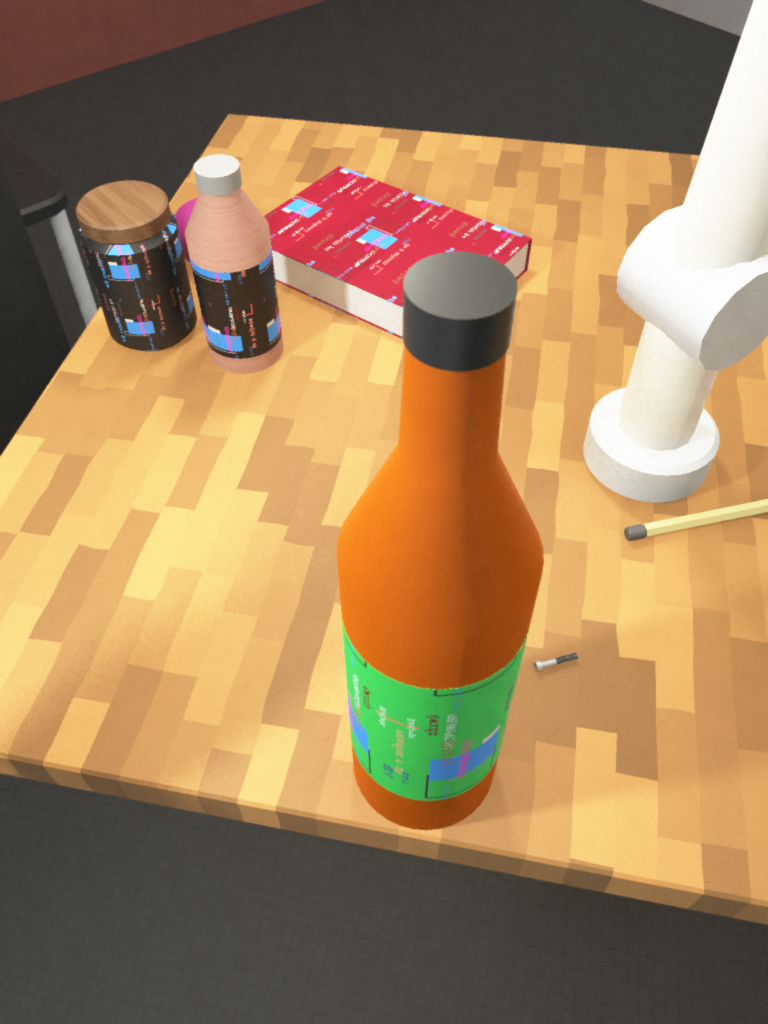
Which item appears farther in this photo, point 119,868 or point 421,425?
point 119,868

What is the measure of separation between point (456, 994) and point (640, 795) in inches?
29.34

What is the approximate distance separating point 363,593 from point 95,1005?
99.7cm

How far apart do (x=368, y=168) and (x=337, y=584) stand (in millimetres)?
511

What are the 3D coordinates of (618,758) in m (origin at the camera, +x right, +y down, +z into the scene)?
(0.126, 0.132, 0.452)

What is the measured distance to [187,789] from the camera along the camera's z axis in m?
0.44

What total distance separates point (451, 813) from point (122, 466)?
0.33 m

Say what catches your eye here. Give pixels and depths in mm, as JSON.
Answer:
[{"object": "bottle", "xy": [439, 560], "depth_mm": 271}, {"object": "jar", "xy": [137, 264], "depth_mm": 604}]

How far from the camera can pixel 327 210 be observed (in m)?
0.74

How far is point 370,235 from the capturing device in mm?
718

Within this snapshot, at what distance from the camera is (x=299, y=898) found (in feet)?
3.63

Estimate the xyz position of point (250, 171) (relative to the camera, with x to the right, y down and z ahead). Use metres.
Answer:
(-0.135, -0.343, 0.849)

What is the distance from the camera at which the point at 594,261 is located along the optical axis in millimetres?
747

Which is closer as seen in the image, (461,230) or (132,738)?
(132,738)

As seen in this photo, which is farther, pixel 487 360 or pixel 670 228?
pixel 670 228

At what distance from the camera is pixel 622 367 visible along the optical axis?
0.66 metres

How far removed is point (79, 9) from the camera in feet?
8.43

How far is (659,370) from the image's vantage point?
0.51m
